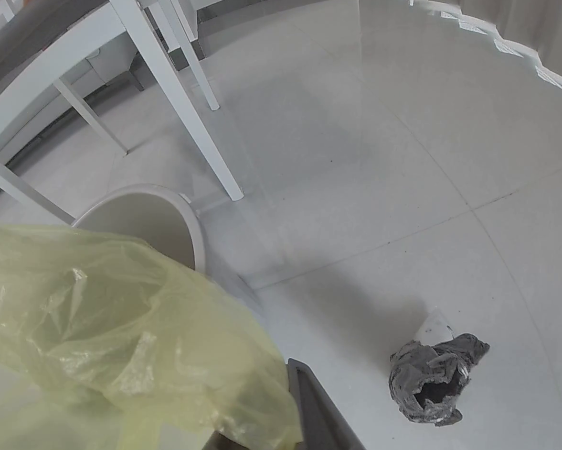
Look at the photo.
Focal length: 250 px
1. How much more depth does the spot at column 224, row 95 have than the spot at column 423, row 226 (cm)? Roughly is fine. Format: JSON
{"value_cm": 35}
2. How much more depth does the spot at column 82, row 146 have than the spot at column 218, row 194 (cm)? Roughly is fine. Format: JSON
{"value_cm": 35}
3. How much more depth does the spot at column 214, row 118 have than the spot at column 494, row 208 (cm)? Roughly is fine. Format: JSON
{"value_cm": 31}
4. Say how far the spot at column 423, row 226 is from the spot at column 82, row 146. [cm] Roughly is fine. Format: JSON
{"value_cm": 126}
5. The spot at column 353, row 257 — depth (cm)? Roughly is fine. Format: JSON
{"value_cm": 39}
